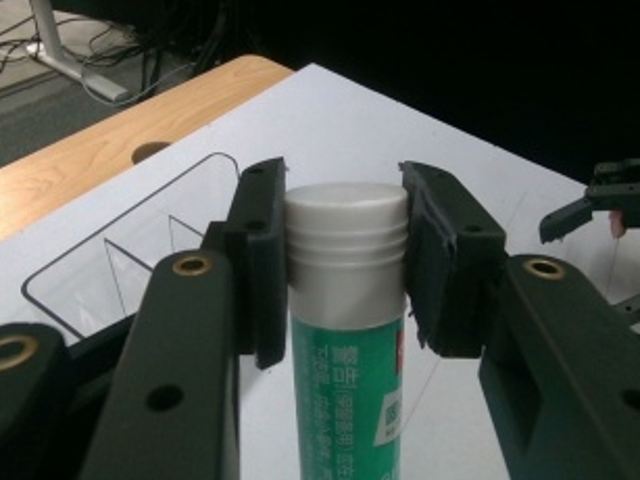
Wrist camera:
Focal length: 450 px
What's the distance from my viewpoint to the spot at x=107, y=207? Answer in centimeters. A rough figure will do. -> roughly 36 centimeters
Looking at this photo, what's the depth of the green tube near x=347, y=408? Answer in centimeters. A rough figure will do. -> roughly 11 centimeters
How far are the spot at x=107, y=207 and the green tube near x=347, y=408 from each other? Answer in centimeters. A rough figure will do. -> roughly 32 centimeters
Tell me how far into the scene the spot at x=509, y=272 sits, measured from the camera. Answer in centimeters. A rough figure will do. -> roughly 8 centimeters
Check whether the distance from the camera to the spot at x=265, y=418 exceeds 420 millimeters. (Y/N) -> N
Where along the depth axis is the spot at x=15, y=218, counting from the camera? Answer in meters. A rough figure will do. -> roughly 0.36 meters
